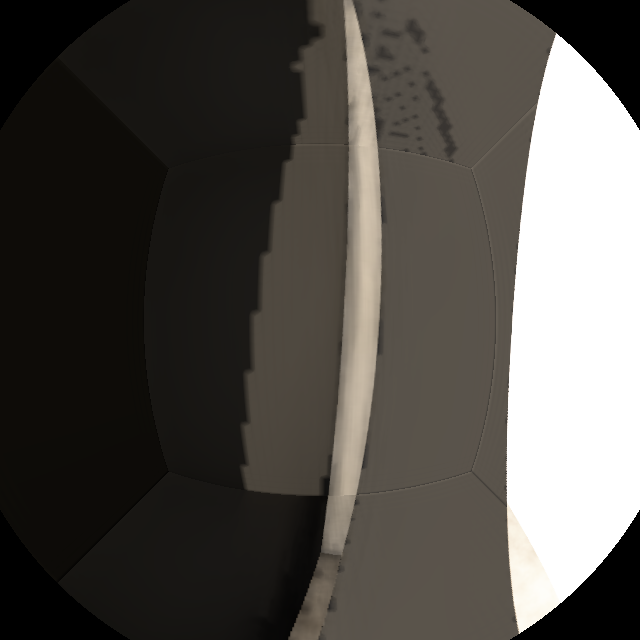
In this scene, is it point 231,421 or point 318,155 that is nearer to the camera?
point 231,421

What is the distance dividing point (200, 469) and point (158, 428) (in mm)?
20

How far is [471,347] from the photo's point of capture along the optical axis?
21 mm

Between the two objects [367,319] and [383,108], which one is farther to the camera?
[367,319]

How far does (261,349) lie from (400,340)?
0.169 feet

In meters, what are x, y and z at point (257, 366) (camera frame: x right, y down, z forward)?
(-0.022, 0.017, 0.077)

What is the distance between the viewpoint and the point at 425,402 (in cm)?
3.7

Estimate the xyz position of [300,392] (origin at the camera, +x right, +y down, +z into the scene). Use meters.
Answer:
(-0.012, 0.044, 0.131)

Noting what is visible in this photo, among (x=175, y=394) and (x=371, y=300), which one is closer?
(x=175, y=394)

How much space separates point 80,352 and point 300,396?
0.122 m

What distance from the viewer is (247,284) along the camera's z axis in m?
0.068

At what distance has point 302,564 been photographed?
0.158m

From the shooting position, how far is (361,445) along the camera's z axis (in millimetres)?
310

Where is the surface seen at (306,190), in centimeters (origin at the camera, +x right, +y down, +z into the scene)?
(-0.8, -7.6, 11.6)

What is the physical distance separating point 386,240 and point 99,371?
0.203 m

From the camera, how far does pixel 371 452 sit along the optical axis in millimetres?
154

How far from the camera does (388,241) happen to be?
0.160 metres

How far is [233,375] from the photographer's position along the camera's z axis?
0.062 m

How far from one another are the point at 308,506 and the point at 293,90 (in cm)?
32.6

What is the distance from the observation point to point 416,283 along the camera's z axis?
5.5 centimetres

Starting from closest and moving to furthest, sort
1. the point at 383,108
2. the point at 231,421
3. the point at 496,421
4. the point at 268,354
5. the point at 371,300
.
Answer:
the point at 496,421 → the point at 231,421 → the point at 268,354 → the point at 383,108 → the point at 371,300

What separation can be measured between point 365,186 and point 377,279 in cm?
15.3

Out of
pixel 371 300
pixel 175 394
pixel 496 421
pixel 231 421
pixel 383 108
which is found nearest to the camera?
pixel 496 421
